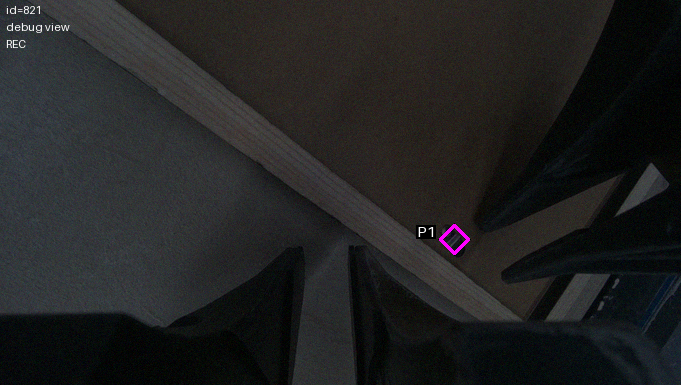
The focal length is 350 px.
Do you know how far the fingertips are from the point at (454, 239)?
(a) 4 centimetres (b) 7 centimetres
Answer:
b
